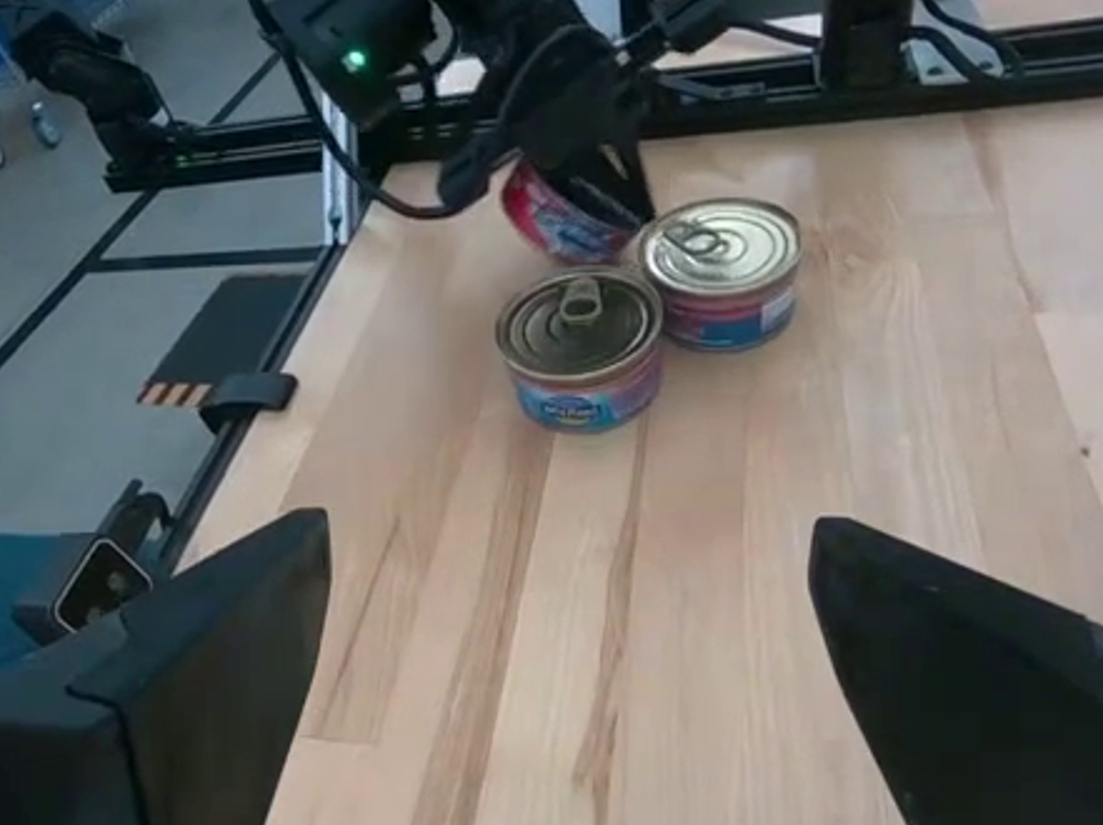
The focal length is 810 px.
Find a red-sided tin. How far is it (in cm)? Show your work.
Location: (569, 231)
Edge pixels: (504, 190), (618, 253)
Span in the image = √((618 - 504)² + (253 - 190)²) = 130 px
Real span ≈ 7.7 cm
Depth = focal length · real span / span in the image = 810 · 7.7 / 130 = 48.0 cm
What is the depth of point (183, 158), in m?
0.720
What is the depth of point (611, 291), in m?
0.421
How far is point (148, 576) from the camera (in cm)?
40.6
